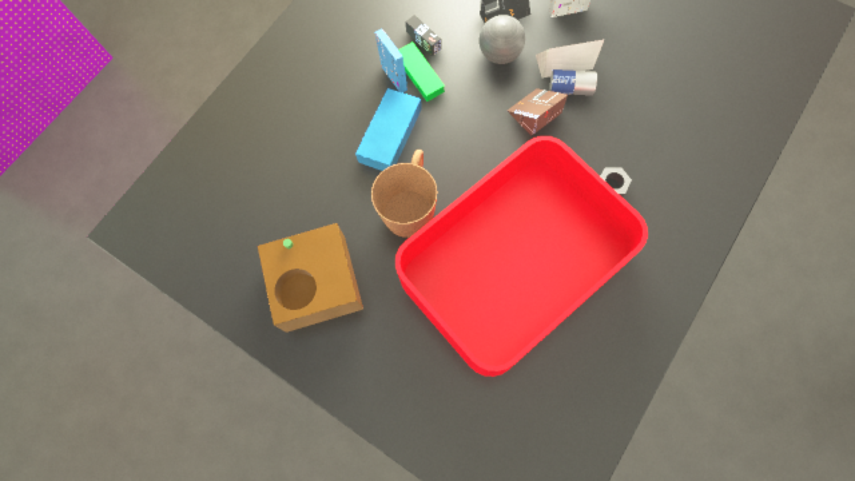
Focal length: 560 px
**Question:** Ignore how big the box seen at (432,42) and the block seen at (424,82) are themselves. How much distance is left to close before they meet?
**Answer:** Approx. 13 millimeters

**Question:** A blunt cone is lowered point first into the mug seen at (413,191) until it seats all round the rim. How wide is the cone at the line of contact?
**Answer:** Approx. 80 millimeters

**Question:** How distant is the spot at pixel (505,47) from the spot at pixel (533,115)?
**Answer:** Approx. 109 millimeters

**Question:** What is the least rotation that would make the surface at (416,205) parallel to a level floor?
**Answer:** Approx. 0 degrees

